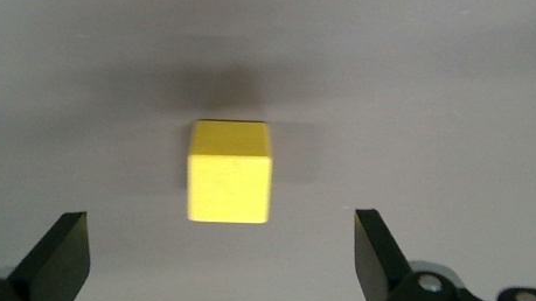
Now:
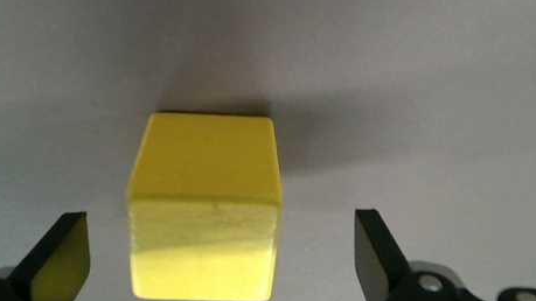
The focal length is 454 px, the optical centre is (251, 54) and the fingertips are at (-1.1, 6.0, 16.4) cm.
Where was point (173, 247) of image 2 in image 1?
[211, 187]
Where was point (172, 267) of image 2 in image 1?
[210, 200]
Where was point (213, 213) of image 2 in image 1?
[233, 167]
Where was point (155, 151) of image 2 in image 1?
[200, 136]
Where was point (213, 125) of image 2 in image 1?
[232, 125]
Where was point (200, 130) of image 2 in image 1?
[224, 127]
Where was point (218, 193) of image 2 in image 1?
[236, 153]
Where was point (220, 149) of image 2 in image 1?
[236, 137]
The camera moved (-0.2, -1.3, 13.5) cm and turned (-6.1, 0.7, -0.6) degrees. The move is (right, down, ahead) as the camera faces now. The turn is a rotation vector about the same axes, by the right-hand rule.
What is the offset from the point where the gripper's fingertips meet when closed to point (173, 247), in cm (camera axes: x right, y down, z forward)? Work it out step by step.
Match in image 1: (211, 187)
Lens distortion: small
Without the rotation = (211, 187) rotated by (6.1, -0.7, 0.6) degrees = (205, 136)
Disparity in y = 136 − 247 = -111 px
Pixels from centre = 136 − 54 = 82 px
Depth = (focal length × move down − pixels from centre × move ahead) / disparity = (454 × (-1.3) − 82 × 13.5) / (-111) = (-590.2 − 1107) / (-111) = -1697.2 / (-111) = 15.3 cm
Right of the camera = (x − centre x) × depth / focal length = (173 − 251) × 15.3 / 454 = -2.6 cm
Down from the camera = (y − centre y) × depth / focal length = (247 − 54) × 15.3 / 454 = 6.5 cm
From the fingertips = (right, down, depth) − fingertips = (-2.6, 6.5, 15.3) − (-1.1, 6.0, 16.4) = (-1.5, 0.5, -1.1) cm
Would closing now pinch that exact spot? yes
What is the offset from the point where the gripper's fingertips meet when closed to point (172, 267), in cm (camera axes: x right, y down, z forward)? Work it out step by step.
Match in image 1: (210, 200)
Lens distortion: small
Without the rotation = (210, 200) rotated by (6.1, -0.7, 0.6) degrees = (204, 148)
Disparity in y = 148 − 267 = -119 px
Pixels from centre = 148 − 54 = 94 px
Depth = (focal length × move down − pixels from centre × move ahead) / disparity = (454 × (-1.3) − 94 × 13.5) / (-119) = (-590.2 − 1269) / (-119) = -1859.2 / (-119) = 15.6 cm
Right of the camera = (x − centre x) × depth / focal length = (172 − 251) × 15.6 / 454 = -2.7 cm
Down from the camera = (y − centre y) × depth / focal length = (267 − 54) × 15.6 / 454 = 7.3 cm
From the fingertips = (right, down, depth) − fingertips = (-2.7, 7.3, 15.6) − (-1.1, 6.0, 16.4) = (-1.6, 1.3, -0.8) cm
Would closing now pinch that exact spot? maybe
